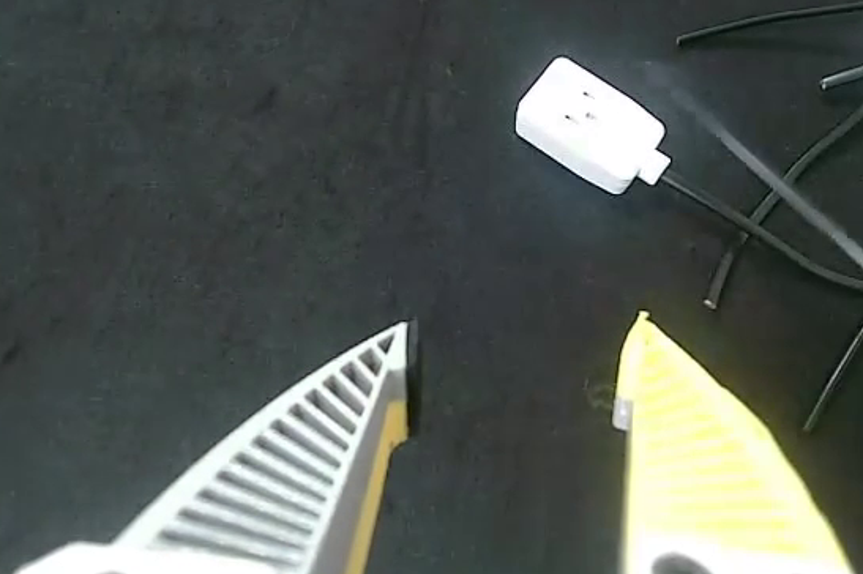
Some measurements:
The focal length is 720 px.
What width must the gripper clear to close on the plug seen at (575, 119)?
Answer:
Around 32 mm
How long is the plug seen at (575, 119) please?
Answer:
Around 55 mm
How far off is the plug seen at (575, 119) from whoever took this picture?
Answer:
Around 255 mm
